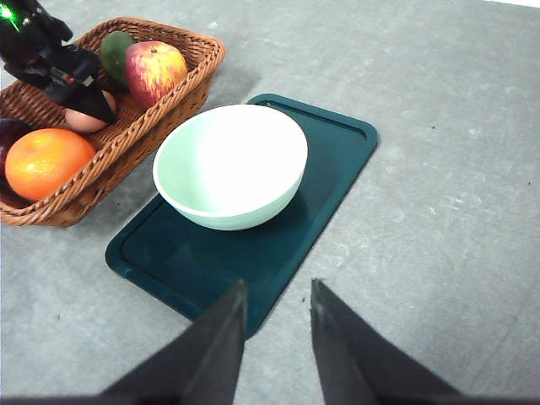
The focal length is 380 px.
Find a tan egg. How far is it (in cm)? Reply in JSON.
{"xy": [78, 121], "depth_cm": 41.9}
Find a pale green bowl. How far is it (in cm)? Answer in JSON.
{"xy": [229, 164], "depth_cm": 37.1}
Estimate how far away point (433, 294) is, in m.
0.302
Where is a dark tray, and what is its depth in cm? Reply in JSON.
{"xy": [337, 161], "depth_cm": 39.2}
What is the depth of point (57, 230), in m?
0.380
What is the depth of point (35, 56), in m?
0.335
